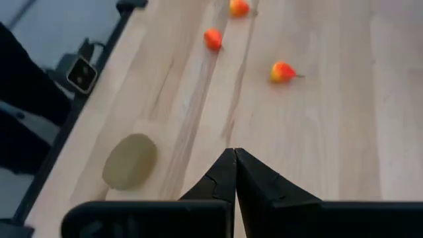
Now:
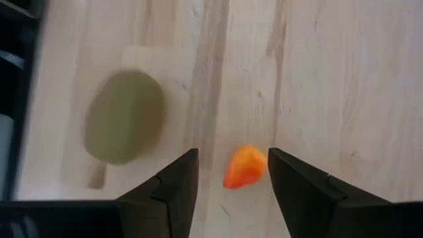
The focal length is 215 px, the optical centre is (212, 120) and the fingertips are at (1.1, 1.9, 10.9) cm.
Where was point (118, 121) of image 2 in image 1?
[128, 162]
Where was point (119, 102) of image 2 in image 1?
[131, 151]
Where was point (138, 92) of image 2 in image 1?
[143, 147]
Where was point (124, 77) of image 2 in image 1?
[137, 138]
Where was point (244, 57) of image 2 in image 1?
[208, 136]
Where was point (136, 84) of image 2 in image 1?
[142, 141]
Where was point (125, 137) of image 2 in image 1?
[131, 171]
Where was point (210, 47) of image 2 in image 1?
[189, 127]
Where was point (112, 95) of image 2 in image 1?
[127, 147]
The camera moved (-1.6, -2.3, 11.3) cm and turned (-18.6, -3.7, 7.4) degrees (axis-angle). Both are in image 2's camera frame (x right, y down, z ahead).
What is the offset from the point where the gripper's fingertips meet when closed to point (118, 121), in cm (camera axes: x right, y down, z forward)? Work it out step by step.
In image 1: (128, 162)
Lens distortion: small
With the camera's turn undone = (128, 162) rotated by (18.6, 3.7, -7.4) degrees = (146, 101)
Disparity in x = 146 - 118 = 28 px
Pixels from centre = 146 - 212 = -66 px
Depth = (focal length · move right - pixels from centre · move ahead) / disparity = (215 · (-1.6) - (-66) · 11.3) / 28 = (-344 - (-745.8)) / 28 = 401.8 / 28 = 14.3 cm
Right of the camera = (x - centre x) · depth / focal length = (118 - 212) · 14.3 / 215 = -6.3 cm
Down from the camera = (y - centre y) · depth / focal length = (121 - 120) · 14.3 / 215 = 0.1 cm
From the fingertips = (right, down, depth) - fingertips = (-6.3, 0.1, 14.3) - (1.1, 1.9, 10.9) = (-7.4, -1.8, 3.4) cm
Is that point where the fingertips would close? no
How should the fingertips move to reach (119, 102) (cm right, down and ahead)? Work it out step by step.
In image 1: (131, 151)
Lens distortion: small
With the camera's turn undone = (131, 151) rotated by (18.6, 3.7, -7.4) degrees = (147, 90)
Disparity in x = 147 - 119 = 28 px
Pixels from centre = 147 - 212 = -65 px
Depth = (focal length · move right - pixels from centre · move ahead) / disparity = (215 · (-1.6) - (-65) · 11.3) / 28 = (-344 - (-734.5)) / 28 = 390.5 / 28 = 13.9 cm
Right of the camera = (x - centre x) · depth / focal length = (119 - 212) · 13.9 / 215 = -6.0 cm
Down from the camera = (y - centre y) · depth / focal length = (102 - 120) · 13.9 / 215 = -1.2 cm
From the fingertips = (right, down, depth) - fingertips = (-6.0, -1.2, 13.9) - (1.1, 1.9, 10.9) = (-7.1, -3.1, 3.0) cm
Is that point where the fingertips would close? no
